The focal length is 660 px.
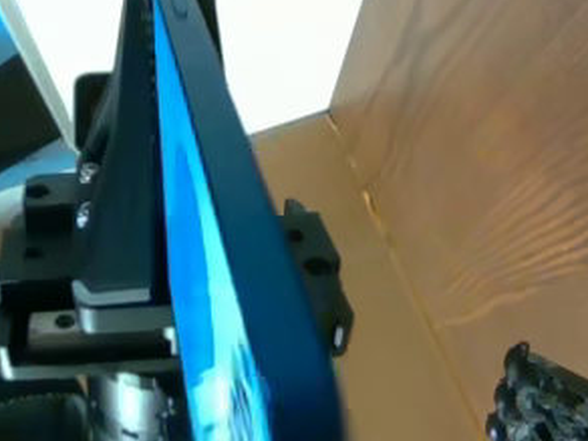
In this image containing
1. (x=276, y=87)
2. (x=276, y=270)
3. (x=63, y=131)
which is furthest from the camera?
(x=276, y=87)

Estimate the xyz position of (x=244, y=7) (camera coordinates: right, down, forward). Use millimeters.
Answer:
(-50, -218, 663)

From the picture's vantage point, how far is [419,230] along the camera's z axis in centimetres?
82.3

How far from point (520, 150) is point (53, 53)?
43.7 centimetres

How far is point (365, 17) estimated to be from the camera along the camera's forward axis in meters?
0.750

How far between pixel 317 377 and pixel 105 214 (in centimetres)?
10.4

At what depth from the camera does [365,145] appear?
0.892 m

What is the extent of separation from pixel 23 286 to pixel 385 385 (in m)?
0.761

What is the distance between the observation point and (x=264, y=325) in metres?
0.066

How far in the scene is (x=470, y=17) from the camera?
1.852 ft

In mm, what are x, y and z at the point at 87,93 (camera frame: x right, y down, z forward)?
(-63, -39, 191)

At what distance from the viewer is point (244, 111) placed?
0.889 meters

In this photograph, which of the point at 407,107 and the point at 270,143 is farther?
the point at 270,143

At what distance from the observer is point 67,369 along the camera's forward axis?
6.75 inches

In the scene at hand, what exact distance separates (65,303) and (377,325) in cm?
75.6

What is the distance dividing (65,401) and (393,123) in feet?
2.018

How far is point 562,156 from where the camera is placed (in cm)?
52.5

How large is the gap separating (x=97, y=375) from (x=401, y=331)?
2.468 feet

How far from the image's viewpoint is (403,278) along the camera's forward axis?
929 millimetres

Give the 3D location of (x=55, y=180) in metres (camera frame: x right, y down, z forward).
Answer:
(-0.078, -0.013, 0.206)

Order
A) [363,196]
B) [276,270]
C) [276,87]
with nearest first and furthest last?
1. [276,270]
2. [276,87]
3. [363,196]

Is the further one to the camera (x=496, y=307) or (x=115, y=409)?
(x=496, y=307)

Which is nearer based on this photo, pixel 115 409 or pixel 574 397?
pixel 574 397
